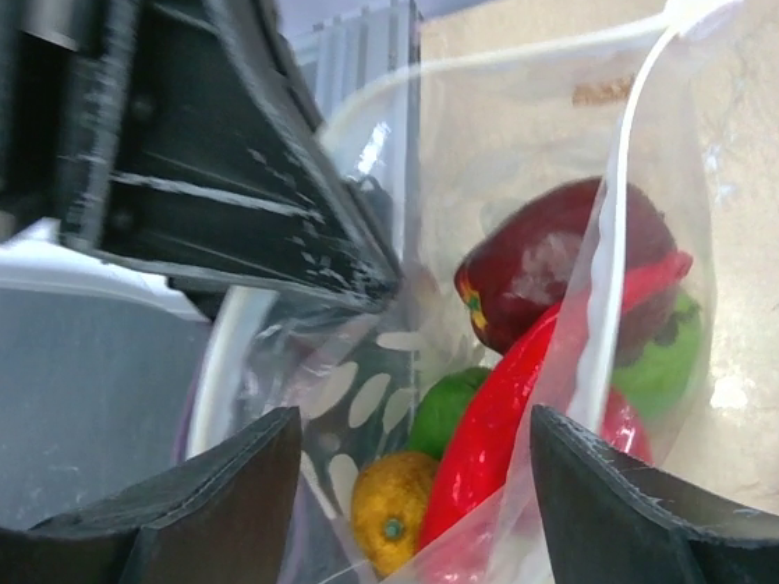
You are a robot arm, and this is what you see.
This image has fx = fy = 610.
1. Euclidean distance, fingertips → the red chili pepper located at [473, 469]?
The red chili pepper located at [473, 469] is 3.0 in away.
